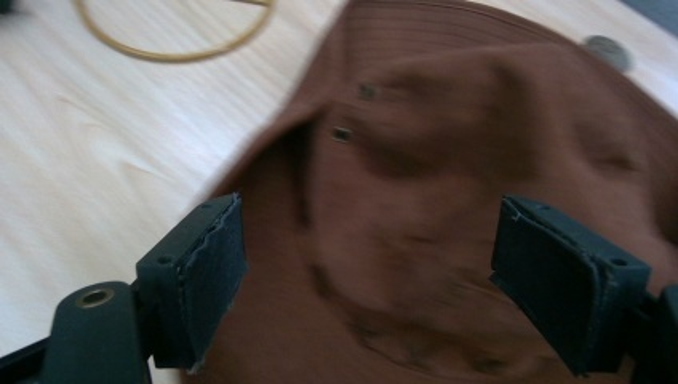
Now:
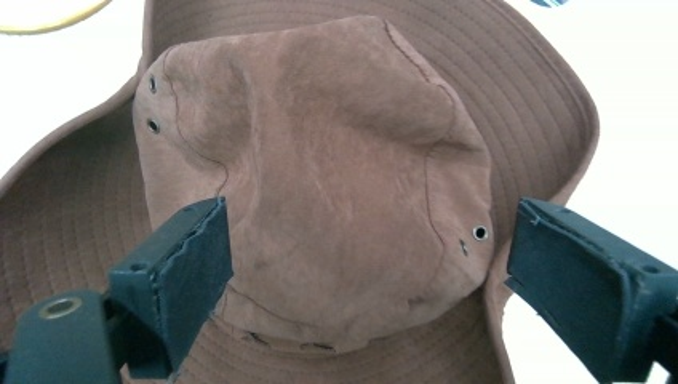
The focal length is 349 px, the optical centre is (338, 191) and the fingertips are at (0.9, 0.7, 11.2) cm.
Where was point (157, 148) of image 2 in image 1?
[339, 157]
